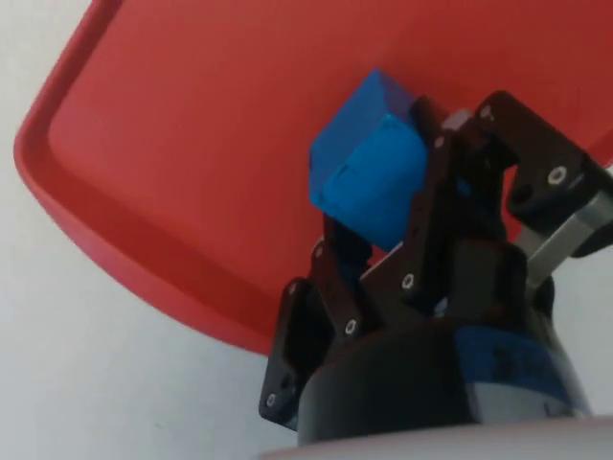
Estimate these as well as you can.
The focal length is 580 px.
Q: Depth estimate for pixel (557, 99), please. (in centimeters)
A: Roughly 31.0 centimeters from the viewpoint.
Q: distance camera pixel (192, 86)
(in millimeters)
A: Looks like 309 millimeters.
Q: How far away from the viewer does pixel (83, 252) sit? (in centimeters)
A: Around 34.2 centimeters.
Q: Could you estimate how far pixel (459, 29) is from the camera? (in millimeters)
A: Depth: 291 millimeters.
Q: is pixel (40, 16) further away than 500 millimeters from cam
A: No.
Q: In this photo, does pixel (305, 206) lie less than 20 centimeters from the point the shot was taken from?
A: No.
